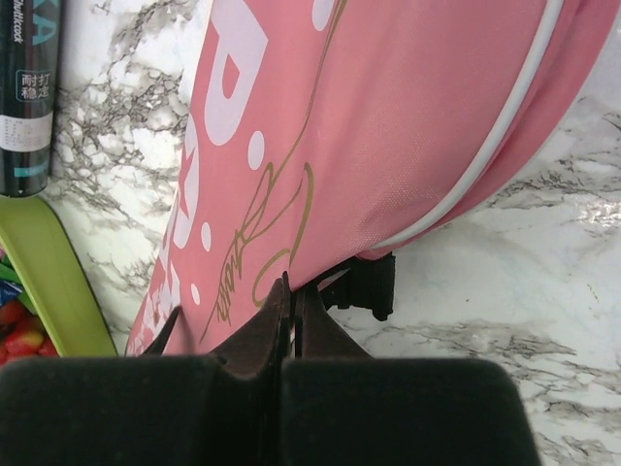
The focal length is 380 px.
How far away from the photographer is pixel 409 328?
0.312m

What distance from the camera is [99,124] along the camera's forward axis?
0.397 metres

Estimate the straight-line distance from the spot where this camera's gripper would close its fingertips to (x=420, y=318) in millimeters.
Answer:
185

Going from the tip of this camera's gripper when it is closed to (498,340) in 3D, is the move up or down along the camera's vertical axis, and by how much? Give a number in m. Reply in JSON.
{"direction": "down", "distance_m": 0.058}

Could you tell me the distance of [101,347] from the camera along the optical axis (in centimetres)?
57.4

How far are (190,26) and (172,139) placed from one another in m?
0.101

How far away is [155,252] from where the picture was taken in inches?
17.37

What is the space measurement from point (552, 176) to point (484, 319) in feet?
0.370

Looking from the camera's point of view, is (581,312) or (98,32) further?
(98,32)

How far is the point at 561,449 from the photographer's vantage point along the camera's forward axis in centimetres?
28.9

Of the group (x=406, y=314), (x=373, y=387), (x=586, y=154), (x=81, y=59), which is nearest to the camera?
(x=373, y=387)

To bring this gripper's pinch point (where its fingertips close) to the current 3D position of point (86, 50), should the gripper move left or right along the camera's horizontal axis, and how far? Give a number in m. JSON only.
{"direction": "left", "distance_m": 0.211}

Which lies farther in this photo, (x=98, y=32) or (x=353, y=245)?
(x=98, y=32)

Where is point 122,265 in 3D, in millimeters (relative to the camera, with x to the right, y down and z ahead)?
(-247, 40, 492)

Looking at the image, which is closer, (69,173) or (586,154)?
(586,154)

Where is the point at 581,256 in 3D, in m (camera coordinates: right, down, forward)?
(0.163, 0.013, 0.228)

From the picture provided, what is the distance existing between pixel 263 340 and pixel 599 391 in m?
0.280

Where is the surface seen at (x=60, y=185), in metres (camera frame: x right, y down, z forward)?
(-0.325, -0.063, 0.485)

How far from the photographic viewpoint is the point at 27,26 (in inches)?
12.82

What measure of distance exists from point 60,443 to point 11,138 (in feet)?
1.582

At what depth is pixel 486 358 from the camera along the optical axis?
289mm

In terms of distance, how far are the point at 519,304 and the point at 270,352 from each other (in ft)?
0.773

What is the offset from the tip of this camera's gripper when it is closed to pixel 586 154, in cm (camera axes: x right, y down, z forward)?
(15.6, -6.4, 5.8)

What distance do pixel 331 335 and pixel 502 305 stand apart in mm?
219

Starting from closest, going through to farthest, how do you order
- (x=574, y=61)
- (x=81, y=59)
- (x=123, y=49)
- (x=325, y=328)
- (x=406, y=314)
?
1. (x=325, y=328)
2. (x=574, y=61)
3. (x=406, y=314)
4. (x=123, y=49)
5. (x=81, y=59)

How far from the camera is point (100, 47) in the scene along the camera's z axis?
350mm

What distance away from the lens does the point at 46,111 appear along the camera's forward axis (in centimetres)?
39.7
